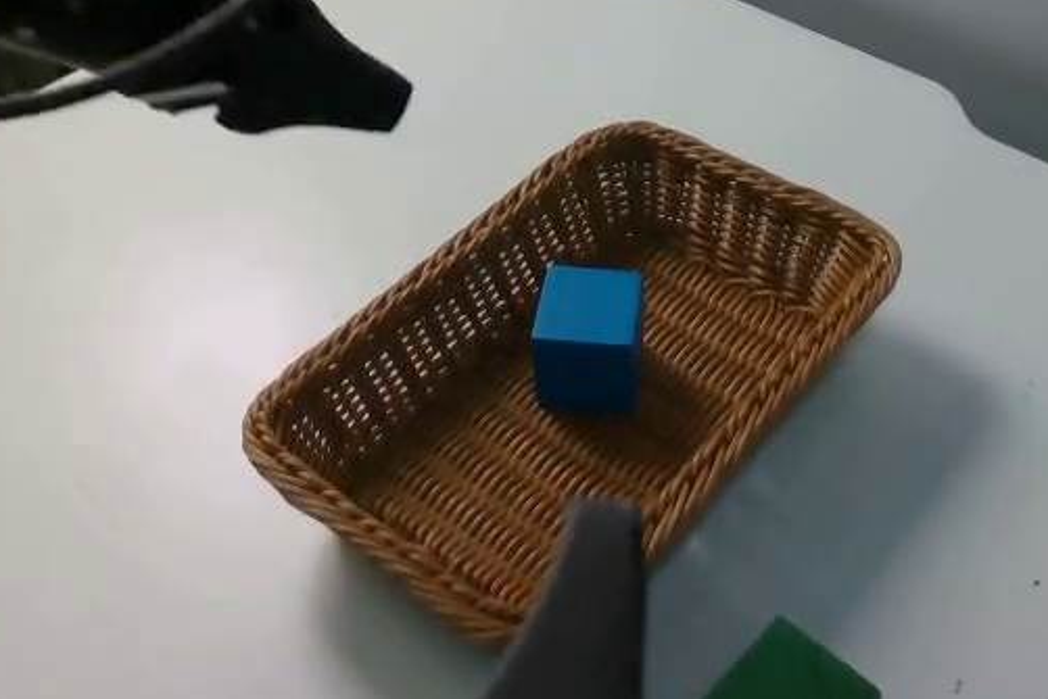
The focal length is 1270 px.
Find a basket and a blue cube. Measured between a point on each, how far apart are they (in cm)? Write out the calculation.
Basket: at (403, 430), depth ≈ 63.8 cm
Blue cube: at (589, 309), depth ≈ 61.7 cm
Offset in the image plane ≈ 11.2 cm
Depth offset = 63.8 - 61.7 = 2.1 cm
Total distance = sqrt(offset in the image plane^2 + depth offset^2) = sqrt(11.2^2 + 2.1^2) = 11.4 cm
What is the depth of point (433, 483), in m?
0.61
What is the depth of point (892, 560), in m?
0.58
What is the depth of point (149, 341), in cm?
71.1
